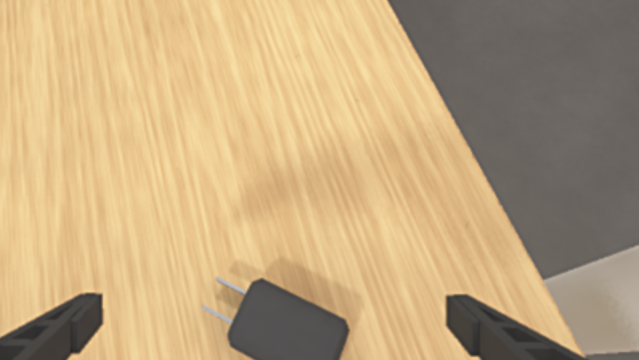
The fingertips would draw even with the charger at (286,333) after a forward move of 4.2 centimeters.
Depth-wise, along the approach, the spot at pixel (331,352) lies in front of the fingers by 3.9 centimeters.
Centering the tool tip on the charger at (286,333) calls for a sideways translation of 0.5 centimeters right.
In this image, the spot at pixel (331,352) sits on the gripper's right.
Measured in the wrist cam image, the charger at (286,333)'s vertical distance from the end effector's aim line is 2.7 centimeters down.
